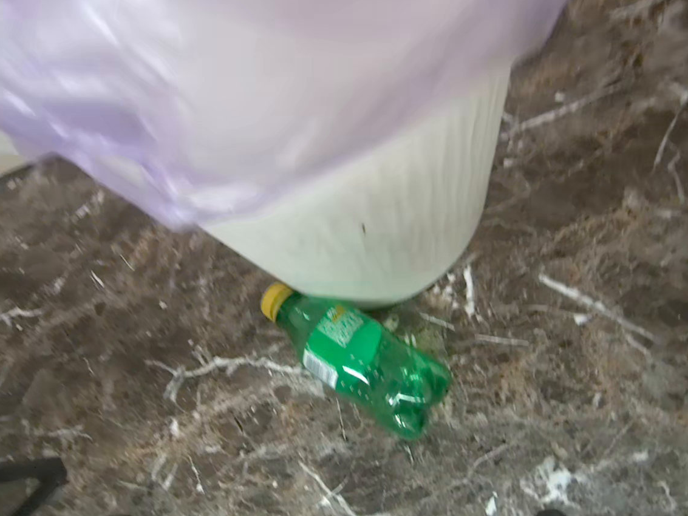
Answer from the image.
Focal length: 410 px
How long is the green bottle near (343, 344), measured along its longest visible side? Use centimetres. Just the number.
15.8

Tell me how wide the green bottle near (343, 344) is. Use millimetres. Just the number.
56

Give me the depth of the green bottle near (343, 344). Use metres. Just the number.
0.295

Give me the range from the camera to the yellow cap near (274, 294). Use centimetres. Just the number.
34.3

